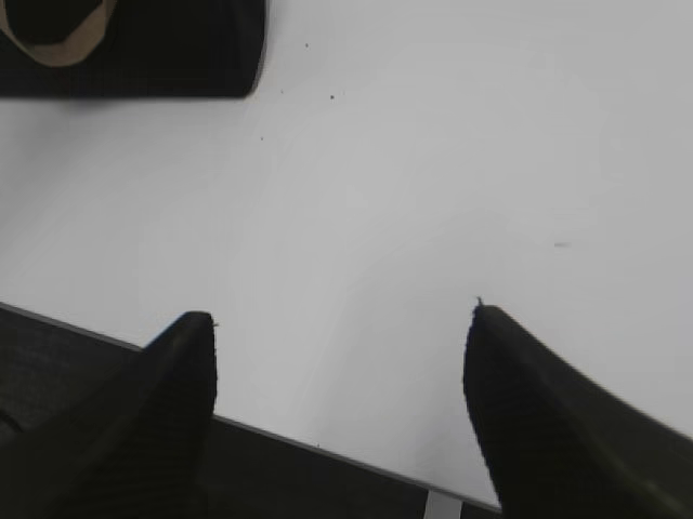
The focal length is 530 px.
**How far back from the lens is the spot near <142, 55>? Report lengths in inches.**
15.3 inches

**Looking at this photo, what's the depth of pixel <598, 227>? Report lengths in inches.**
14.1 inches

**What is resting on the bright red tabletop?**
The tabletop is white, not red; a black object with a tan band rests on it.

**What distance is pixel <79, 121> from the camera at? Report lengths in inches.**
15.6 inches

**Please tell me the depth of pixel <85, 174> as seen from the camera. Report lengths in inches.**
14.8 inches

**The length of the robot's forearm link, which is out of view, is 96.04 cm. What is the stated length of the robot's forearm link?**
The stated length of the robot's forearm link is 96.04 cm.

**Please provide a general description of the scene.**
The view looks down on a pale, mostly empty surface marked with a few small dark specks. A black item with a tan, curved band is partly visible in the upper left corner. Two dark gripper fingers extend from the bottom edge, and a darker area lies beyond the near edge of the surface.

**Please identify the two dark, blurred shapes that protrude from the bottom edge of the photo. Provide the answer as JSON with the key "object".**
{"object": "gripper fingers"}

